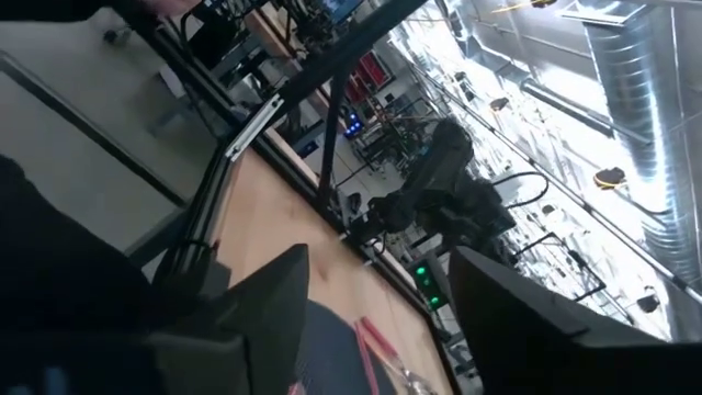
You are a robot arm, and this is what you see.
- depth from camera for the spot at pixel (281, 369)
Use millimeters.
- I'd estimate 65 mm.
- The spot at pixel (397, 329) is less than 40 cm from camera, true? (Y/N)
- N
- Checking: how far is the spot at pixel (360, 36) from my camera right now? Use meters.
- About 0.600 m.
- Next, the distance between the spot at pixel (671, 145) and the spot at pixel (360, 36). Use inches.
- 139.4 in or so.
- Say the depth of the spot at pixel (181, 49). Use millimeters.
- It's 613 mm away.
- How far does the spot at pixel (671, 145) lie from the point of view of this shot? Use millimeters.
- It's about 2917 mm away.
